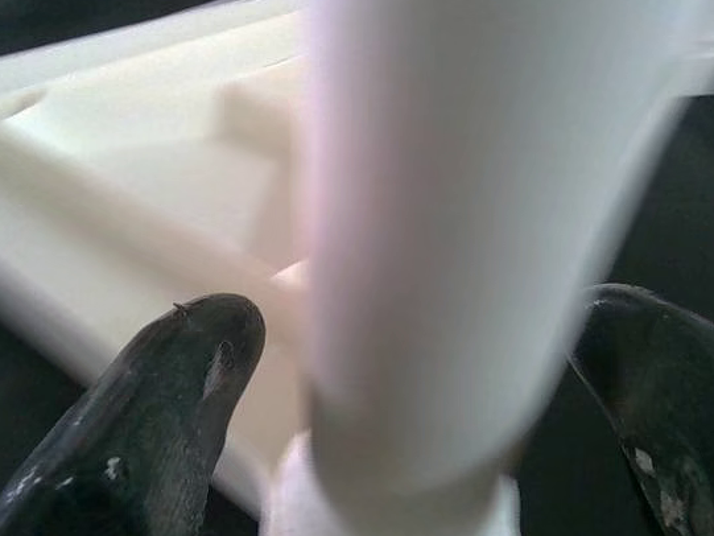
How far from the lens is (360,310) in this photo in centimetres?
5.9

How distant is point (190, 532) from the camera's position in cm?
7.2

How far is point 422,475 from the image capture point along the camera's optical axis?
0.230ft

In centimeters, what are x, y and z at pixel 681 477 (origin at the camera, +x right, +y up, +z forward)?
(4.0, -2.6, 6.4)

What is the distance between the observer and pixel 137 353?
0.069 m

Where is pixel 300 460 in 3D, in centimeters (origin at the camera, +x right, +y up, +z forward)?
(-0.8, -2.9, 8.1)

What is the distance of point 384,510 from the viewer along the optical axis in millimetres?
74

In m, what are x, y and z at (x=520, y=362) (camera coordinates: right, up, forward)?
(0.021, -0.012, 0.068)

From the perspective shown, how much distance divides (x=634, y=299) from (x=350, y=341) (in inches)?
1.57

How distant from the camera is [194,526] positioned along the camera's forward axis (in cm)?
7.4

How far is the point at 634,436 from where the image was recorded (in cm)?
7.1

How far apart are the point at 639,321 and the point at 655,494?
22 mm

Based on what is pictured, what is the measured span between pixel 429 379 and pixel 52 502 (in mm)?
40

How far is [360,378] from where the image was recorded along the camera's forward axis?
64mm

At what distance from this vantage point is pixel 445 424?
66 mm

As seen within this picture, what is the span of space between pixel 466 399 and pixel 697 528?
30 millimetres

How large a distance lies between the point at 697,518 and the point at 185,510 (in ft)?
0.206
